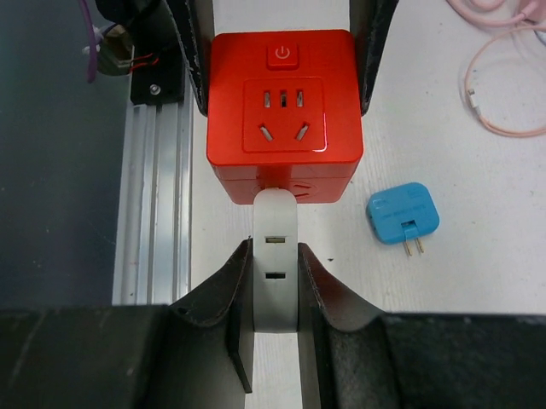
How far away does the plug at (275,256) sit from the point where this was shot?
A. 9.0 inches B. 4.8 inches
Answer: B.
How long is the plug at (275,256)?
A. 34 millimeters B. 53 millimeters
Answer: B.
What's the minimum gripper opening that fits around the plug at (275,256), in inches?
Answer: 0.6 inches
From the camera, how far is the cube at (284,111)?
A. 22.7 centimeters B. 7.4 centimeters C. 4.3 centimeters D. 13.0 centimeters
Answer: D.
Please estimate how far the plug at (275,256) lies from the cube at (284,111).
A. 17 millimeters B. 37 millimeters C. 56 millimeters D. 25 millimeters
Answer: C.
